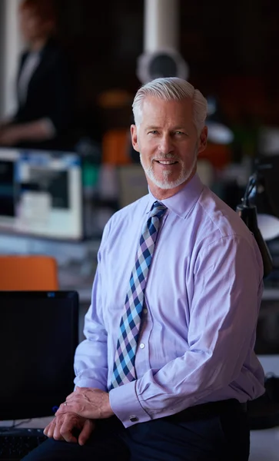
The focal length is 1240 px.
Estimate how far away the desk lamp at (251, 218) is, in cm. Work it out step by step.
Opposite edges: (250, 176), (266, 277)
Real size ~ 28.0 cm
Apparent size = sqrt((266 - 250)**2 + (277 - 176)**2) = 102 px
Depth = focal length * real size / apparent size = 1240 * 28.0 / 102 = 340.4 cm
